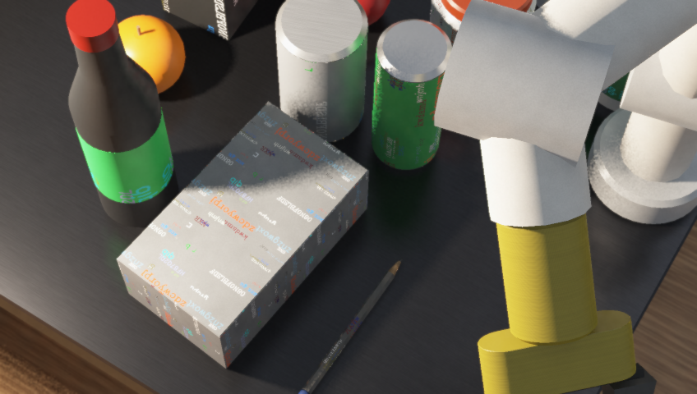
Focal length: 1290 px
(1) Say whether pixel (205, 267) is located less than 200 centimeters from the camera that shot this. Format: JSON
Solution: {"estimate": true}
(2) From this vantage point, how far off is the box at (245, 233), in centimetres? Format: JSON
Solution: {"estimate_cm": 91.2}
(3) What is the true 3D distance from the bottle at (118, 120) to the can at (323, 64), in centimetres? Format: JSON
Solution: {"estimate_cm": 15.4}
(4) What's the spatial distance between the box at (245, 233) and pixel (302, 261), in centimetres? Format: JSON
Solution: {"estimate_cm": 4.9}
